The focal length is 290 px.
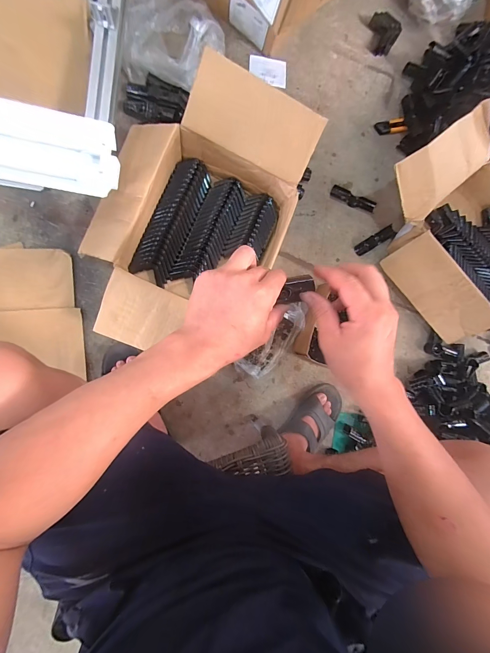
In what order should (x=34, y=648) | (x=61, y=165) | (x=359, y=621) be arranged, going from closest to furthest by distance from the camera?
(x=359, y=621) < (x=61, y=165) < (x=34, y=648)

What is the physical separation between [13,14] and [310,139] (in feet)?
2.10

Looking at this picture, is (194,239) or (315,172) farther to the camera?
(315,172)

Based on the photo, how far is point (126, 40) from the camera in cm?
66.8

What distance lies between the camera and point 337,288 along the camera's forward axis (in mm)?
310

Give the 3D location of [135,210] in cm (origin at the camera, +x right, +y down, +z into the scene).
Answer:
(-21.5, -22.8, 57.4)

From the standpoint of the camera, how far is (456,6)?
823 mm

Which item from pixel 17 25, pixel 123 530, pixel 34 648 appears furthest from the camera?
pixel 34 648

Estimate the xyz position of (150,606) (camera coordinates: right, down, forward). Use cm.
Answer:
(-9.8, 29.2, 30.4)

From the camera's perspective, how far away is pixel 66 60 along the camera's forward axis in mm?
624

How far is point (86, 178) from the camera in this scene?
0.50 metres

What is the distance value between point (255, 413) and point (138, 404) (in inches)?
20.17

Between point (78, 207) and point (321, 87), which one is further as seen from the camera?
point (321, 87)

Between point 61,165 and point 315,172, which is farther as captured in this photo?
point 315,172

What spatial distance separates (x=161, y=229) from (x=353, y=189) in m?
0.53

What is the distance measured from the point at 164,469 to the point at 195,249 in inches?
18.66

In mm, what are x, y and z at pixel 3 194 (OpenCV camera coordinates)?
(-532, -292, 642)

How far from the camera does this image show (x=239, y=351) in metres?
0.30

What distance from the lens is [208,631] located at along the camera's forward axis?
9.24 inches

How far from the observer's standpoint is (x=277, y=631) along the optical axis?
258 millimetres

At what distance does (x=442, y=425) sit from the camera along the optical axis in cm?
73.1

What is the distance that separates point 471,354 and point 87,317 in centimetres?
101.6

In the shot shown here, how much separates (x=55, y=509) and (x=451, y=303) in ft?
2.87
